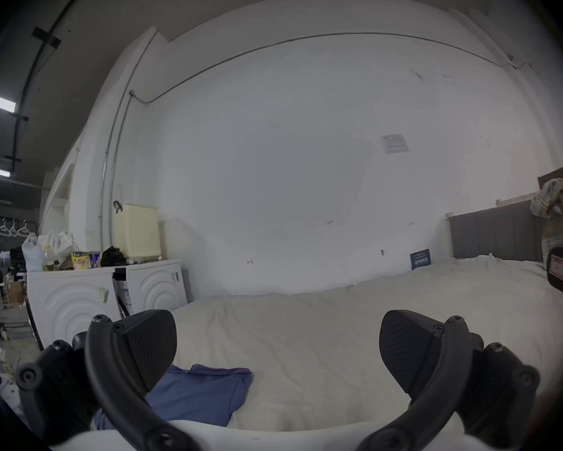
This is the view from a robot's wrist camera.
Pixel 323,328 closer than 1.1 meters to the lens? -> yes
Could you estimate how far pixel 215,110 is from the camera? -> 1.57 meters
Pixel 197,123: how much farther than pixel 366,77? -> 0.35 meters
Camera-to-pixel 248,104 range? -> 1.49 meters
